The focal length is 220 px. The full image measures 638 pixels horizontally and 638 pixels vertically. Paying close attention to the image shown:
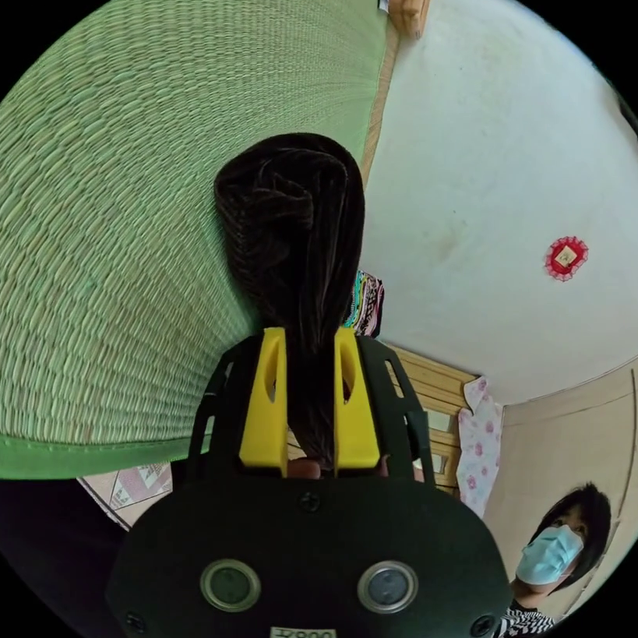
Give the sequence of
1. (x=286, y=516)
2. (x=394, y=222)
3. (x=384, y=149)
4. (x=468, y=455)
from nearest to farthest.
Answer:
(x=286, y=516) < (x=384, y=149) < (x=394, y=222) < (x=468, y=455)

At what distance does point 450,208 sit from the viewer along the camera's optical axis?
32.53 inches

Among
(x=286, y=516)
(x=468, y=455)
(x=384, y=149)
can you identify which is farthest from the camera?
(x=468, y=455)

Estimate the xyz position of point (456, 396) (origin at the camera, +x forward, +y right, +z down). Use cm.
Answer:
(188.3, 142.0, 75.3)

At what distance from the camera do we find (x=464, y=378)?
6.451 ft

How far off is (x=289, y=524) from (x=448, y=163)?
1.07 m

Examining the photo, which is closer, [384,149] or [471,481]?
[384,149]

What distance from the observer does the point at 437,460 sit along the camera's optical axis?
1.64m

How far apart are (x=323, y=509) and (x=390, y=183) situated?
109.6 cm

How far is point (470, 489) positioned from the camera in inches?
51.43

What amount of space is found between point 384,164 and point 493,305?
1.08 metres

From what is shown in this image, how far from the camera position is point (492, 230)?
2.640 feet

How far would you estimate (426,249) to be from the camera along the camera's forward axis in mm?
1069

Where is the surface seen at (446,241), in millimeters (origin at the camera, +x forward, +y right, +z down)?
(980, 653, -404)

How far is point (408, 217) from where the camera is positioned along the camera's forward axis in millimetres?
963

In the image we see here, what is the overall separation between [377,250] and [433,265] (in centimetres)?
33.3

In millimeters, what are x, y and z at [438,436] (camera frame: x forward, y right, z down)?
(1705, 1161, 1089)

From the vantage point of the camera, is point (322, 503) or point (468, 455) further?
point (468, 455)

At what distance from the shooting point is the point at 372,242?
3.824ft

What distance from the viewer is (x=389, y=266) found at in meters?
1.26

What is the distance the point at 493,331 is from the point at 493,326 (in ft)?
0.23

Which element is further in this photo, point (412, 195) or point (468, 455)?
point (468, 455)

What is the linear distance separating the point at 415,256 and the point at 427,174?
18.52 inches
